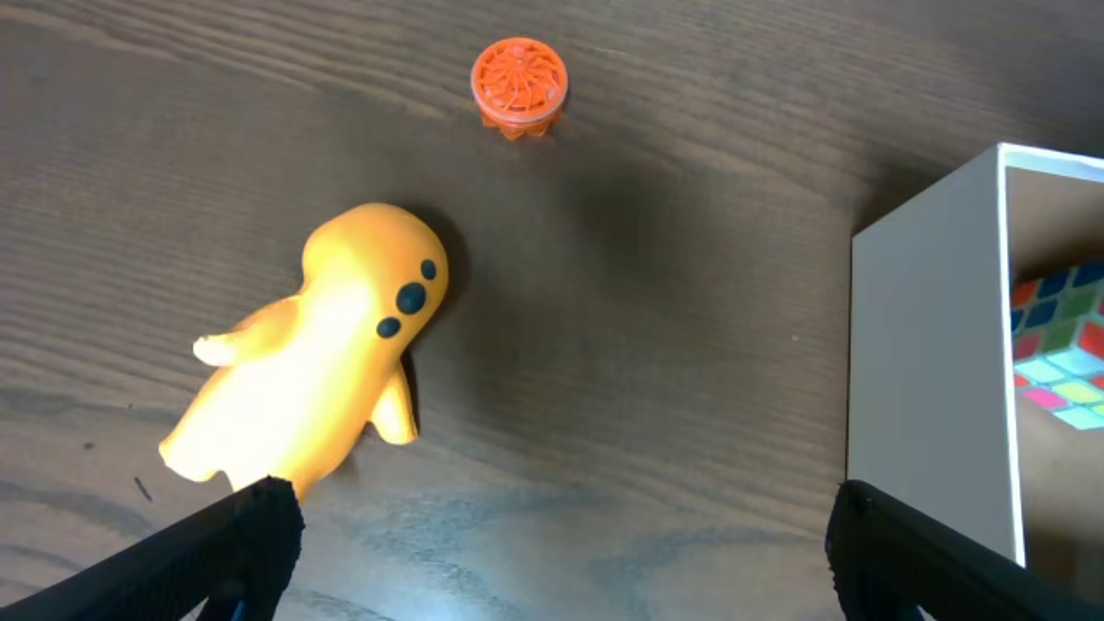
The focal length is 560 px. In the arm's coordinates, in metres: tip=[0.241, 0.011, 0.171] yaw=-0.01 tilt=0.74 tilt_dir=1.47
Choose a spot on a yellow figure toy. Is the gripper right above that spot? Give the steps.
Yellow figure toy: pixel (319, 352)
Going straight down, the gripper lands at: (522, 484)
Offset right in the image ≈ -0.083 m
Offset up in the image ≈ 0.050 m
Image right, in the arm's axes = (cos(yaw), sin(yaw)) = (cos(-0.01), sin(-0.01)) = (1.000, -0.010)
Image up, in the arm's axes = (-sin(yaw), cos(yaw)) = (0.010, 1.000)
Move = offset right * image right + offset up * image up = -0.083 * (1.000, -0.010) + 0.050 * (0.010, 1.000) = (-0.083, 0.051) m
New position = tip + move = (0.241, 0.011) + (-0.083, 0.051) = (0.158, 0.062) m
Length of the move = sqrt((-0.083)^2 + 0.051^2) = 0.097 m
Lined up (within 0.02 m)? 0.097 >= 0.02, so no
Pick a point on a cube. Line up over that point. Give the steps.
Cube: pixel (1061, 337)
Going straight down, the gripper lands at: (522, 484)
Offset right in the image ≈ 0.243 m
Offset up in the image ≈ 0.066 m
Image right, in the arm's axes = (cos(yaw), sin(yaw)) = (cos(-0.01), sin(-0.01)) = (1.000, -0.010)
Image up, in the arm's axes = (-sin(yaw), cos(yaw)) = (0.010, 1.000)
Move = offset right * image right + offset up * image up = 0.243 * (1.000, -0.010) + 0.066 * (0.010, 1.000) = (0.244, 0.064) m
New position = tip + move = (0.241, 0.011) + (0.244, 0.064) = (0.485, 0.075) m
Length of the move = sqrt(0.244^2 + 0.064^2) = 0.252 m
Lined up before the move (within 0.02 m)? 0.252 >= 0.02, so no
